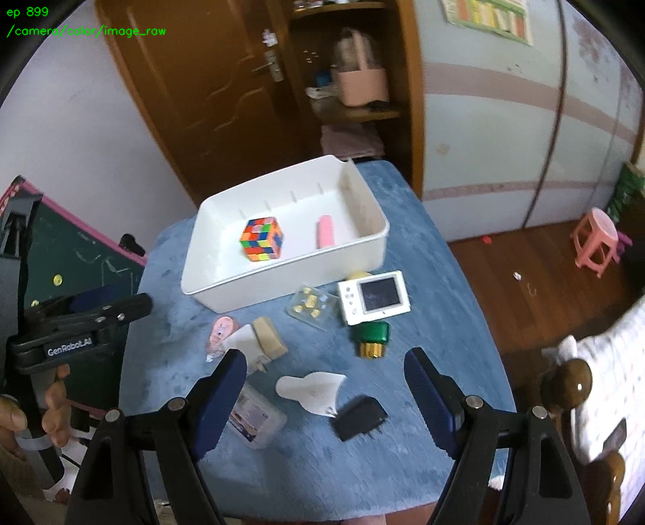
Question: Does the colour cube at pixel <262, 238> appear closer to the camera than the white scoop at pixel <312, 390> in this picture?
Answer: no

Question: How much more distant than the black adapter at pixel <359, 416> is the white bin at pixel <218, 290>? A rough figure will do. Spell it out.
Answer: three inches

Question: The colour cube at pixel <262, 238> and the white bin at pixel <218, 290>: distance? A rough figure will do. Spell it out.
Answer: four inches

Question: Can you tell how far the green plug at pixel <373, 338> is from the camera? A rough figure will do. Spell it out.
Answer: eleven inches

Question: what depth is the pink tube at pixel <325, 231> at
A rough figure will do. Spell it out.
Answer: sixteen inches

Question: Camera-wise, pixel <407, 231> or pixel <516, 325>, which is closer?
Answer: pixel <407, 231>

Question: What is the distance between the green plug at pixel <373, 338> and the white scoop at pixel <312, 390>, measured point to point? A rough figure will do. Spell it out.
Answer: four inches

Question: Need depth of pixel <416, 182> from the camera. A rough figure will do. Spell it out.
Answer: thirty-three inches

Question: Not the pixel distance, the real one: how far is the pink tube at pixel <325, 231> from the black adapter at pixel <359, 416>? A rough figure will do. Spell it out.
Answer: eleven inches

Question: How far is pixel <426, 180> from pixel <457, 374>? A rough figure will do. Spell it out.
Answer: thirty-two inches

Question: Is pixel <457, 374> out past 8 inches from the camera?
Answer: yes

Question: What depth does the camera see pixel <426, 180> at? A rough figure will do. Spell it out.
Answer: thirty-four inches

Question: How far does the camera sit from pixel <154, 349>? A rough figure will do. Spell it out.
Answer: fifteen inches

